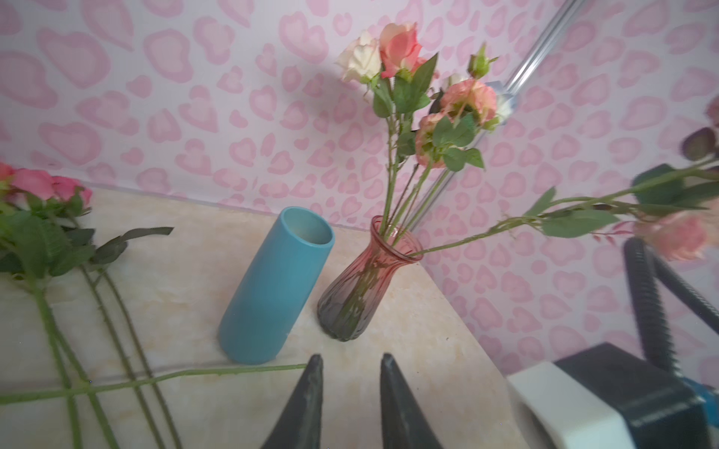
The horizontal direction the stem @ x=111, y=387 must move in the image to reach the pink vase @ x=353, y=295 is right.
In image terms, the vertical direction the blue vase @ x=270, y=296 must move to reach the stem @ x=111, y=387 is down.
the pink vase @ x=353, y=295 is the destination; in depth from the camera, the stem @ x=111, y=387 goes farther
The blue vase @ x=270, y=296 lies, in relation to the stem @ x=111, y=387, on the right side of it in the image.
